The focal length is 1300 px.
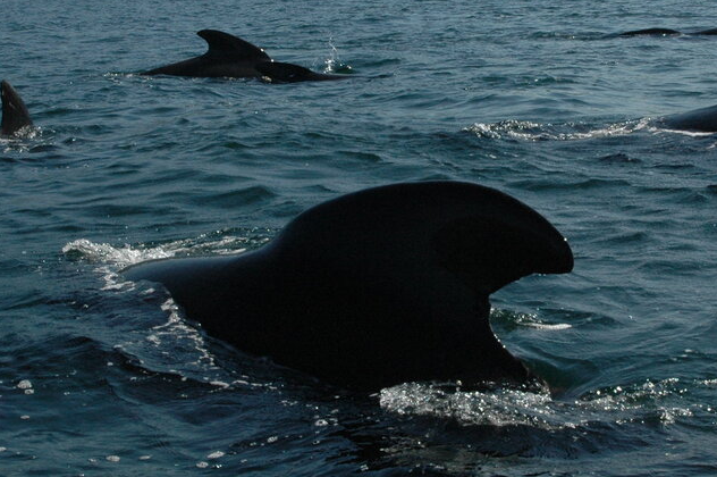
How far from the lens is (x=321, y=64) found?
90.0 feet

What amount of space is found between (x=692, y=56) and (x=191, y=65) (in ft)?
32.2

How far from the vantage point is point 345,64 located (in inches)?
1060

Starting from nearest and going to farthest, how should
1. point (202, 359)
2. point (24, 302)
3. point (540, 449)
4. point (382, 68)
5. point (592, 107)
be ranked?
point (540, 449) → point (202, 359) → point (24, 302) → point (592, 107) → point (382, 68)

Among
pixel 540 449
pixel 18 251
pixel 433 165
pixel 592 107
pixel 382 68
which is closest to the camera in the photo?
pixel 540 449

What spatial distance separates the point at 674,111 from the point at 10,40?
1161 inches

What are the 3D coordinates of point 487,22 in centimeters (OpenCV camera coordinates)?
(405, -678, 4043)

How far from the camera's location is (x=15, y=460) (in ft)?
19.8

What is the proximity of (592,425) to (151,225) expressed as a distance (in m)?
5.93

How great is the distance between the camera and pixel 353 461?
574 cm

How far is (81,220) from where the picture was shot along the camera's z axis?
11.5 meters

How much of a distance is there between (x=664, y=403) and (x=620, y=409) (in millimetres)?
260

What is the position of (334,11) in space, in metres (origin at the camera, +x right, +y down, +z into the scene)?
(-1.04, -9.60, 54.68)

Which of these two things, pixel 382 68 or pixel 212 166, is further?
pixel 382 68

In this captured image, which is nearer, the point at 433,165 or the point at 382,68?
the point at 433,165

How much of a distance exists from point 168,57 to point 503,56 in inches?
348

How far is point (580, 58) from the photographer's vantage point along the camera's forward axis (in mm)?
25812

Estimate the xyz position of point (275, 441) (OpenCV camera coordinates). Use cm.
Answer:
(-38, 92, 601)

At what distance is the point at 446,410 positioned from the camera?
19.7ft

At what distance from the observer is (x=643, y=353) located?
24.4ft

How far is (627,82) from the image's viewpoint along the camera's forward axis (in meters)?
21.6

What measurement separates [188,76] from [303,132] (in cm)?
786

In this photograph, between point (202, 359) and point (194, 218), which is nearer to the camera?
point (202, 359)
